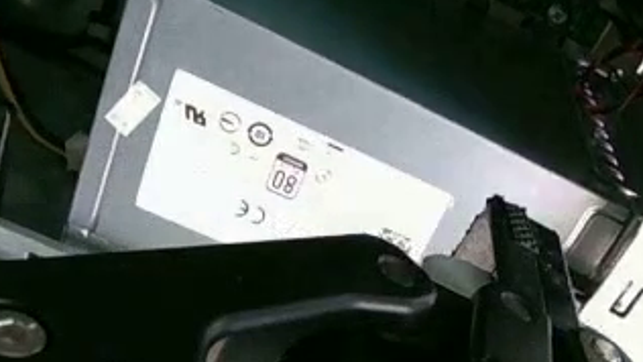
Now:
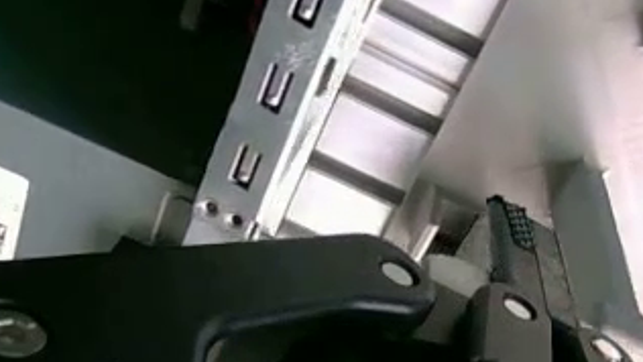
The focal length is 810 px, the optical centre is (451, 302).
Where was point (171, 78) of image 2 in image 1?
[521, 92]
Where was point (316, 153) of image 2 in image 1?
hidden
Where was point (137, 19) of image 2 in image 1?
[455, 32]
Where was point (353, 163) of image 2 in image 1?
hidden
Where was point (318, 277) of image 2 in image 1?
on the gripper
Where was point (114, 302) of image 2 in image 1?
on the gripper
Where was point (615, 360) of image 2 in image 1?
on the gripper
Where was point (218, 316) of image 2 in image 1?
on the gripper
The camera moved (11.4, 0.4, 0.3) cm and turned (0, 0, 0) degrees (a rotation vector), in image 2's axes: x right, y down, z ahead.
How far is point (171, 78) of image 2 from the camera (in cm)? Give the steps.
Same point in image 1: (521, 92)
Lens distortion: small
Without the rotation = (521, 92) rotated by (0, 0, 0) degrees = (521, 92)
Shift in x = 521 - 171 = 350 px
Pixels from centre = 521 - 451 = 70 px
Depth = (focal length * move right - pixels from centre * move ahead) / shift = (810 * 11.4 - 70 * 0.3) / 350 = (9234 - 21) / 350 = 9213 / 350 = 26.3 cm
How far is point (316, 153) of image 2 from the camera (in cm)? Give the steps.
Same point in image 1: hidden, so can't triangulate
Depth ≈ 37.5 cm
